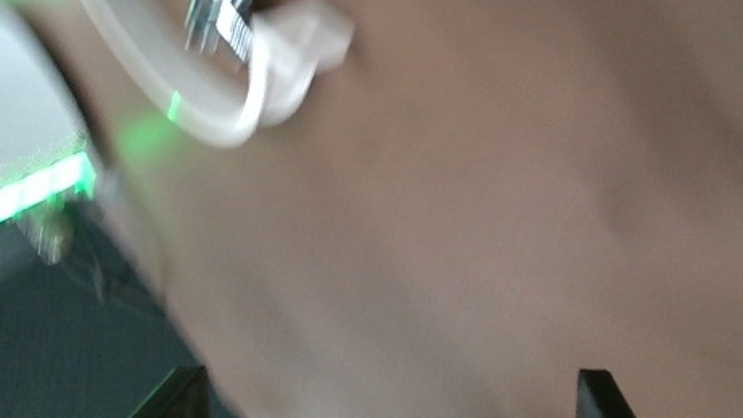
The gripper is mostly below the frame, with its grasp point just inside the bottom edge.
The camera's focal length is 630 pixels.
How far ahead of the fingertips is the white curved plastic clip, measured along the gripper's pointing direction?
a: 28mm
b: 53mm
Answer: b
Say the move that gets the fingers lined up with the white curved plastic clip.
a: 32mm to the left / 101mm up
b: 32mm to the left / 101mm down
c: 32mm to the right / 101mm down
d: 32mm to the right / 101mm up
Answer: a
